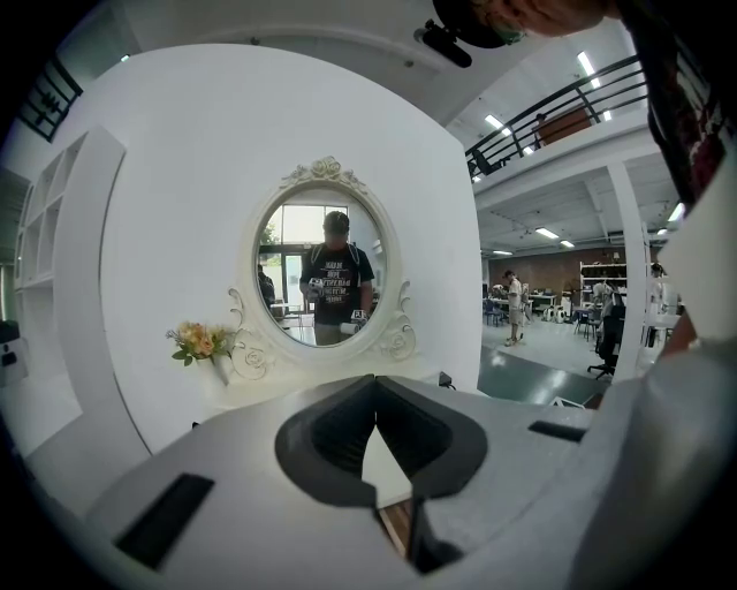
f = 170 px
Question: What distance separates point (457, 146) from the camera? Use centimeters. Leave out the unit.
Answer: 79.5

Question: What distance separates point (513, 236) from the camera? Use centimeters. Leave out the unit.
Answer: 391.2

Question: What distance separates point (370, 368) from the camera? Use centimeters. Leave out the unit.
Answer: 59.5

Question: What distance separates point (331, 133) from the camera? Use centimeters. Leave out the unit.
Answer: 52.5

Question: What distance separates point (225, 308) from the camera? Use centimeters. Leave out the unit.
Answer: 44.2

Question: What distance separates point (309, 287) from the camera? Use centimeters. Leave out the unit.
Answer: 56.5

